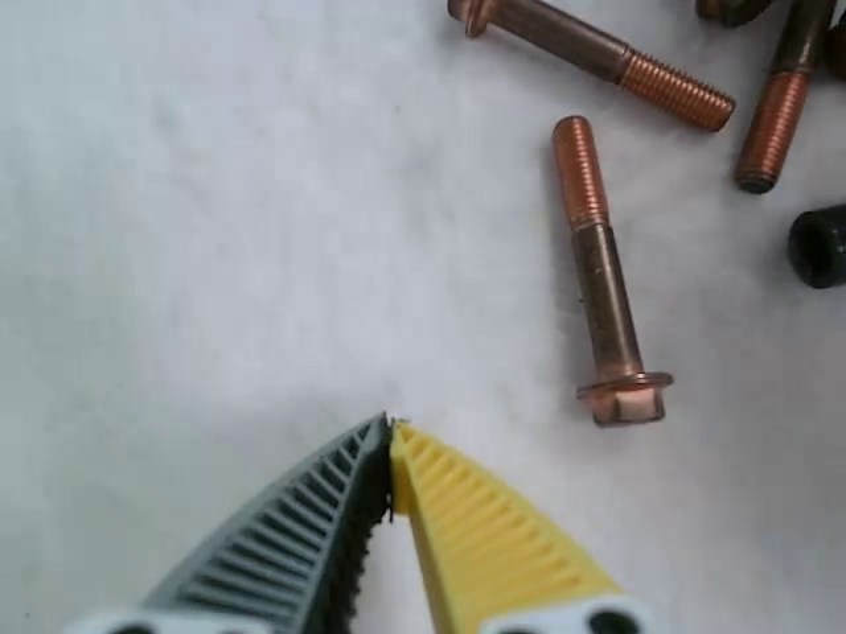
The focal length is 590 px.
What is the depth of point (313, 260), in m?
0.164
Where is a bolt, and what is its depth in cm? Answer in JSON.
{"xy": [780, 93], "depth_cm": 15.0}
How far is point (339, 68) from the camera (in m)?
0.173
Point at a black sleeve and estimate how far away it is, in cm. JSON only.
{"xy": [822, 245], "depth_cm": 14.1}
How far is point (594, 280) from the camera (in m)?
0.146
